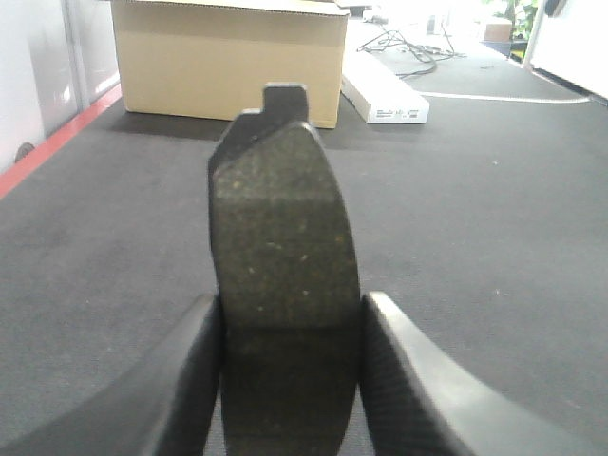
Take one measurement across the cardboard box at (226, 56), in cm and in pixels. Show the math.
Real size ≈ 44.8 cm
Edges: (116, 48), (342, 66)
Apparent size = √((342 - 116)² + (66 - 48)²) = 227 px
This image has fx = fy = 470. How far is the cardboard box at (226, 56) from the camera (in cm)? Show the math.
Distance = focal length × real size / apparent size = 470 × 44.8 / 227 = 92.8 cm
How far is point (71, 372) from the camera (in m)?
0.405
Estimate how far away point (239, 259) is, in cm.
11.1
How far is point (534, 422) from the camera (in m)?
0.067
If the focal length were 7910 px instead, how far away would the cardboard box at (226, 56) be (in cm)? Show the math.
Distance = focal length × real size / apparent size = 7910 × 44.8 / 227 = 1561.1 cm
